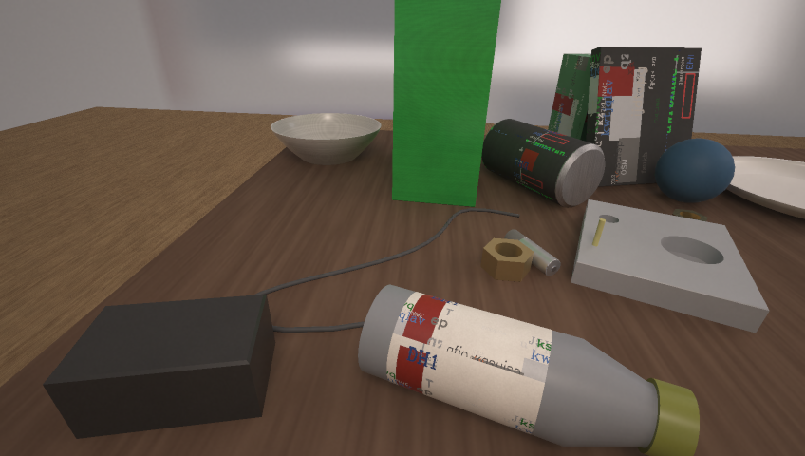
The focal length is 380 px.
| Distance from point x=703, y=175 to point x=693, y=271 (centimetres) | 16.3 |
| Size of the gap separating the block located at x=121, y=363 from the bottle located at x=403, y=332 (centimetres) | 4.6 |
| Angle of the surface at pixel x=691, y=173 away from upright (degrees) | 11 |
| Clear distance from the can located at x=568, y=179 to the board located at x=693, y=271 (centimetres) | 1.5 |
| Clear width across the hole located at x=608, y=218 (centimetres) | 1.6 |
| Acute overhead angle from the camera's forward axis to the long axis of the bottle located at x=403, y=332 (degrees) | 68 |
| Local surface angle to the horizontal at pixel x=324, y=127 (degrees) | 51 |
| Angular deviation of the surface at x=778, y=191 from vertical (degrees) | 90 |
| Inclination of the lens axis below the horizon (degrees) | 29 |
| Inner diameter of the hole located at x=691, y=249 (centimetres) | 4.0 |
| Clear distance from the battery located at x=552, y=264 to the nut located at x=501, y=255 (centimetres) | 0.3 |
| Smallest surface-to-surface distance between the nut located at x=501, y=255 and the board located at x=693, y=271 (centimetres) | 2.9 |
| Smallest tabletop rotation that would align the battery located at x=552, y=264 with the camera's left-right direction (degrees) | 67 |
